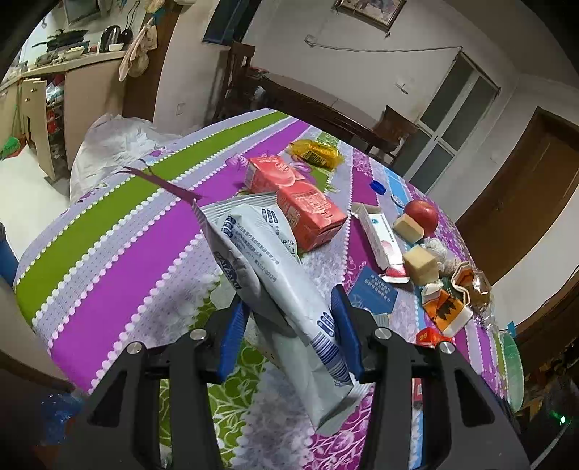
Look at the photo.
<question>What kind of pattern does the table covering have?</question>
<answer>Colourful stripes, white dots and floral prints</answer>
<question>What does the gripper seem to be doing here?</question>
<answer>Picking up or moving a crumpled wrapper</answer>
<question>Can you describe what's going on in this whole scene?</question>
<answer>A dark gripper holds a crumpled silver-and-blue wrapper above a table with a brightly striped, flowery cover. Packets, a red box, a round red fruit and other small items are scattered across the table. Behind it are wooden chairs, a pale wall, a window and a brown door, with a kitchen-like area at the left.</answer>
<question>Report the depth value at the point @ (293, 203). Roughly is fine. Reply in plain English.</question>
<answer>About 241 mm.</answer>
